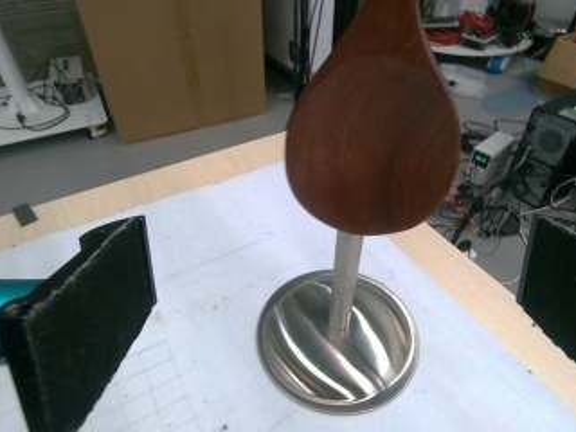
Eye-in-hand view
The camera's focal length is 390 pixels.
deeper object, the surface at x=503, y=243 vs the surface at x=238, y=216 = the surface at x=503, y=243
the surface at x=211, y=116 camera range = 1.93 m
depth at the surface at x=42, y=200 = 1.53 m
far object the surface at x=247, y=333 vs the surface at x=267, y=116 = the surface at x=267, y=116
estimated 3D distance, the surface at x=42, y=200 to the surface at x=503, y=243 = 1.72 m
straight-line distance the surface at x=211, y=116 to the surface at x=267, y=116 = 0.29 m
